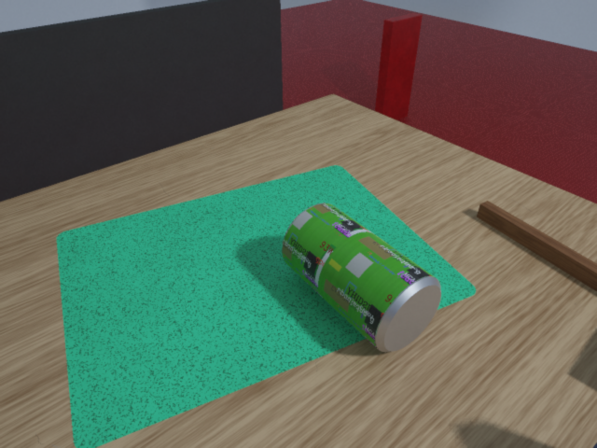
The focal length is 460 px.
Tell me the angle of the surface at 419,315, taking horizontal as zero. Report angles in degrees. 90
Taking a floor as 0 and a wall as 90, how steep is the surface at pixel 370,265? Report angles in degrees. 20
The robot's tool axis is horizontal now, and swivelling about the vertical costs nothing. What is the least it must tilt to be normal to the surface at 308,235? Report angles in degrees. 49
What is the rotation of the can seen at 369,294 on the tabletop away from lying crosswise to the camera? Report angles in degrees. 54
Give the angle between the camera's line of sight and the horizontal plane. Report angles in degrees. 37
